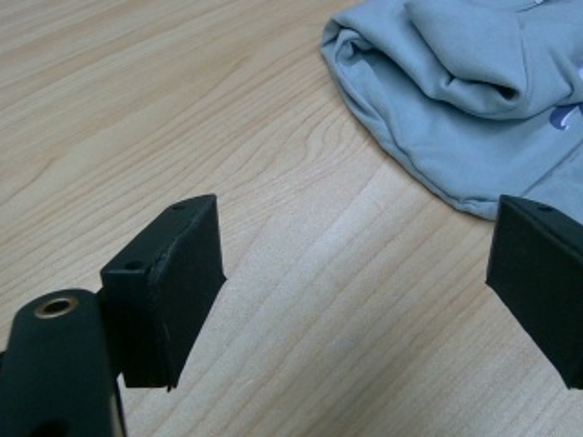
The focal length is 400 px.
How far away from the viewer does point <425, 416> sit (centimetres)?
Around 12.4 centimetres.
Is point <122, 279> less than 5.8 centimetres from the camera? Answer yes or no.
no
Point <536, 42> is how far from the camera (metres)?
Close to 0.176 metres.
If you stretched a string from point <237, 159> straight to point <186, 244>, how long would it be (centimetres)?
The distance is about 10.6 centimetres.
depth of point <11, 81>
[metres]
Somewhere near 0.234 metres.
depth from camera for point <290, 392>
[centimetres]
It's about 13.3 centimetres away.
